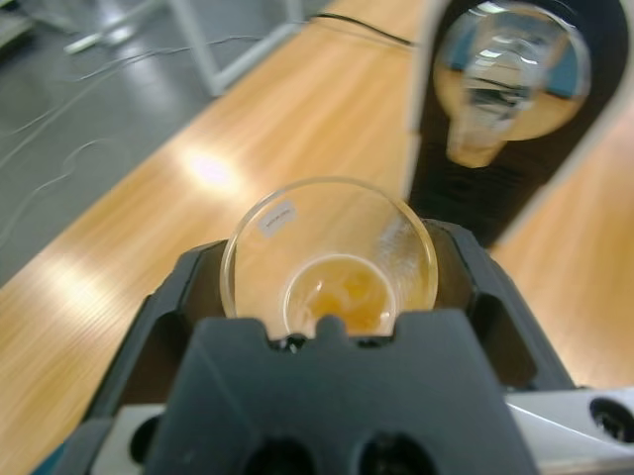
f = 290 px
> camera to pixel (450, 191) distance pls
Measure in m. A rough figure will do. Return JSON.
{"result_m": 0.23}
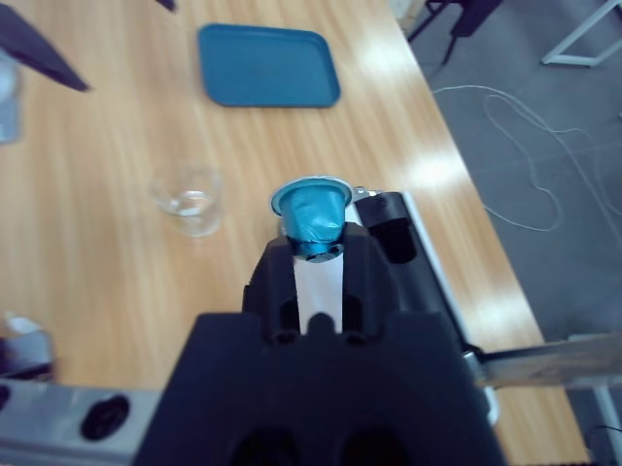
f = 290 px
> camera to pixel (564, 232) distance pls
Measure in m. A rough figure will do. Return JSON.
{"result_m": 1.77}
